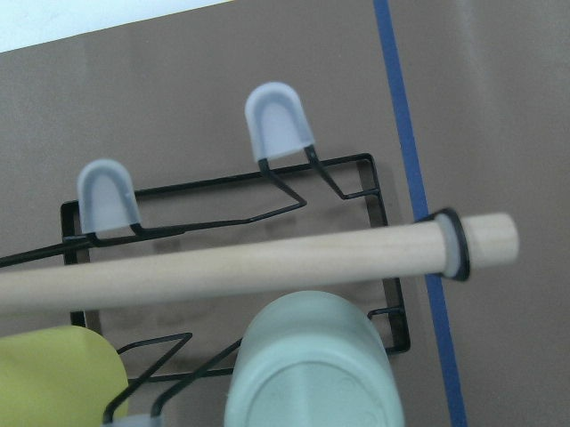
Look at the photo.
Measured from the camera, the closer of the surface at (205, 195) and the surface at (281, 349) is the surface at (281, 349).
Taking depth into account, the surface at (15, 388) and the surface at (490, 50) are 33.7 cm apart.
The surface at (15, 388) lies at roughly 15.7 cm from the camera.
In camera coordinates, the surface at (283, 246) has a depth of 11.8 cm.
